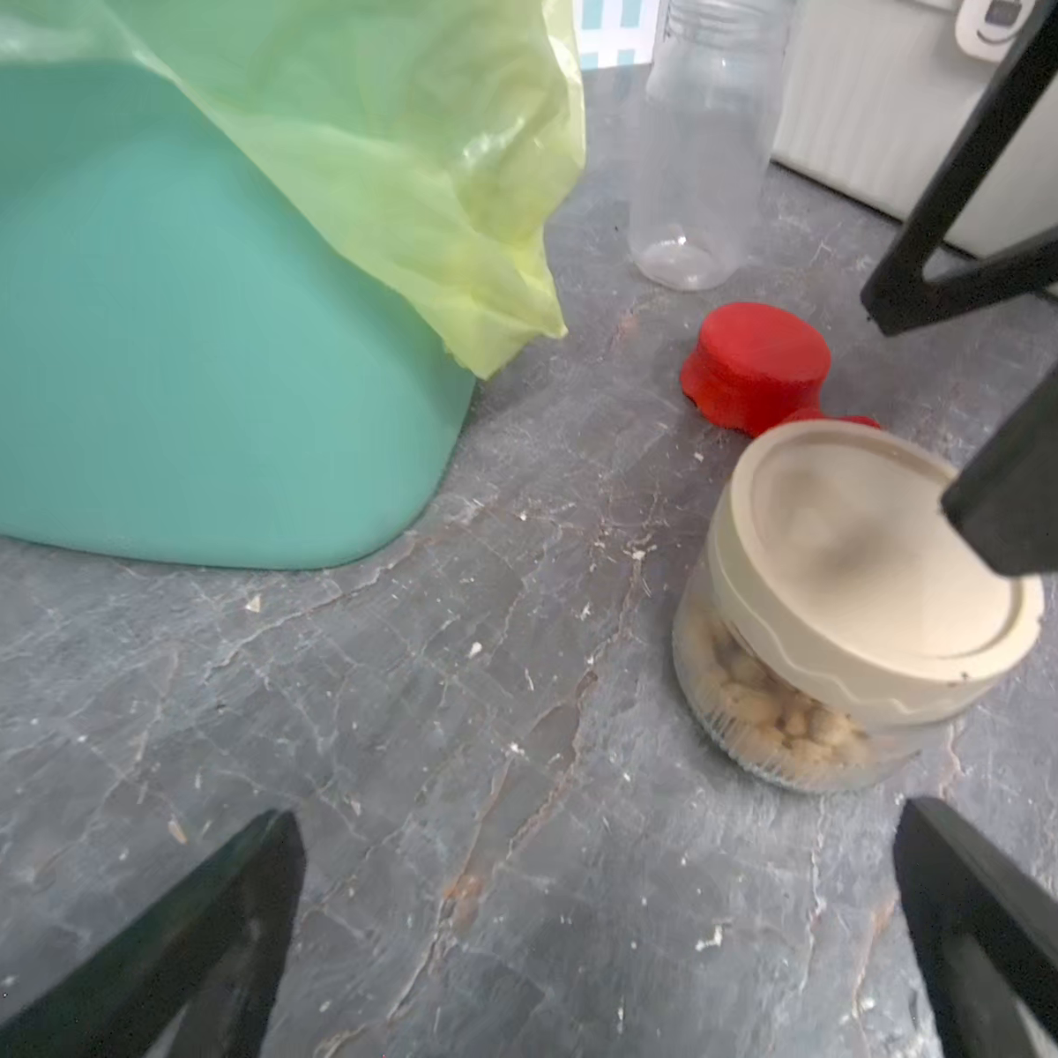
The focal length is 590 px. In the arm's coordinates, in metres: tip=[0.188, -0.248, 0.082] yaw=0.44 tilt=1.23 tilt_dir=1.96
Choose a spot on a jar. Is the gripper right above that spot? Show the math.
Jar: pixel (851, 626)
Going straight down, the gripper lands at: (553, 941)
Offset right in the picture ≈ 0.057 m
Offset up in the picture ≈ 0.044 m
Picture right, in the arm's axes = (cos(yaw), sin(yaw)) = (cos(0.44), sin(0.44)) = (0.905, 0.426)
Picture up, in the arm's axes = (-sin(yaw), cos(yaw)) = (-0.426, 0.905)
Move = offset right × picture right + offset up × picture up = 0.057 × (0.905, 0.426) + 0.044 × (-0.426, 0.905) = (0.033, 0.064) m
New position = tip + move = (0.188, -0.248) + (0.033, 0.064) = (0.221, -0.184) m
Length of the move = √(0.033² + 0.064²) = 0.072 m
Lined up (within 0.02 m)? 0.072 ≥ 0.02, so no
